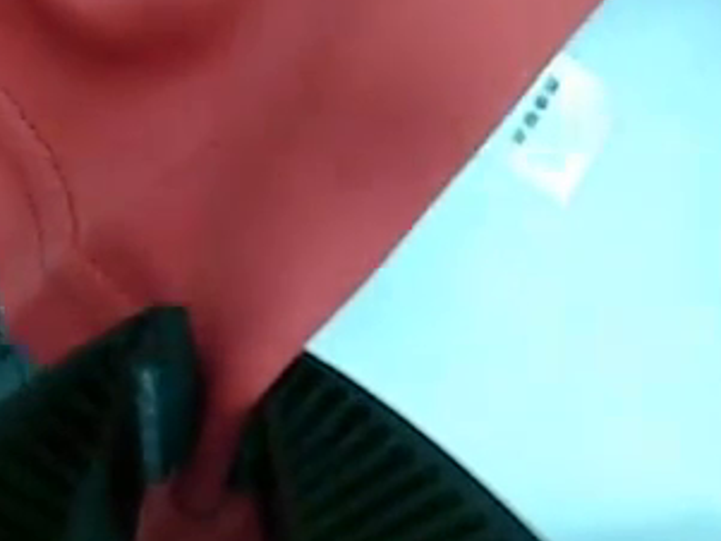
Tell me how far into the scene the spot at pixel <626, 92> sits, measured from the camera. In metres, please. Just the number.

0.208

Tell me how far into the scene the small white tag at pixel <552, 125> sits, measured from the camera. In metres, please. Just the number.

0.210

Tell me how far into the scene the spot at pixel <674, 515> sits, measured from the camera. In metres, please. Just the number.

0.246

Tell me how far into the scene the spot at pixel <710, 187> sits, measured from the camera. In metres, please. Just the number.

0.216

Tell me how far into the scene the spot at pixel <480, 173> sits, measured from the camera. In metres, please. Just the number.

0.215

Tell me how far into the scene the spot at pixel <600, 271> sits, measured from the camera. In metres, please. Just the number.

0.223

